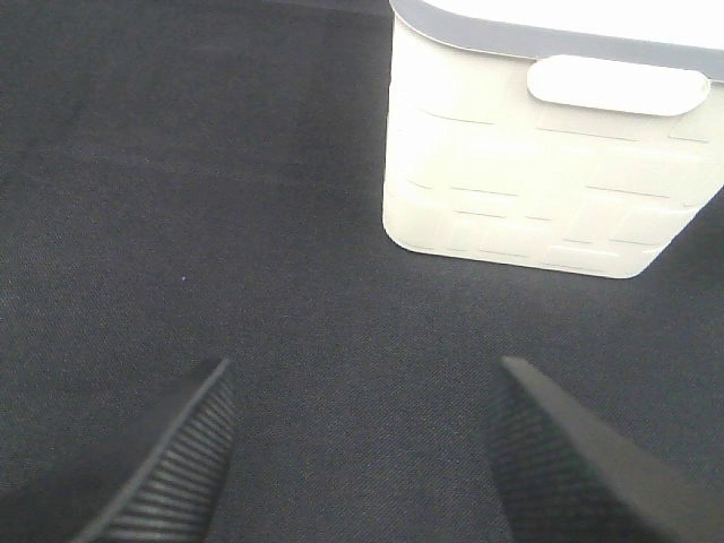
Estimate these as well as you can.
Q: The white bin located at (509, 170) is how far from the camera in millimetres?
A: 366
